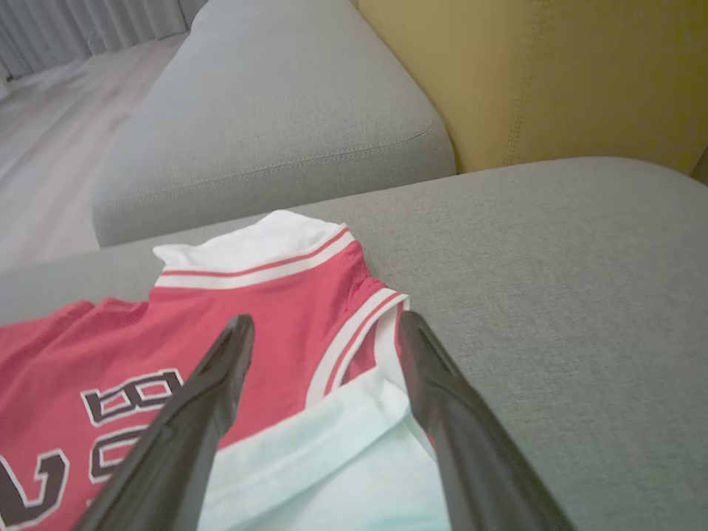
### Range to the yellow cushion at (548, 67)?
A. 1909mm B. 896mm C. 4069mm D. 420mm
D

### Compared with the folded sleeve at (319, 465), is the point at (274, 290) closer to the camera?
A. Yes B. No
B

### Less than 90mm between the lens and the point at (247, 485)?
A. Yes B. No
B

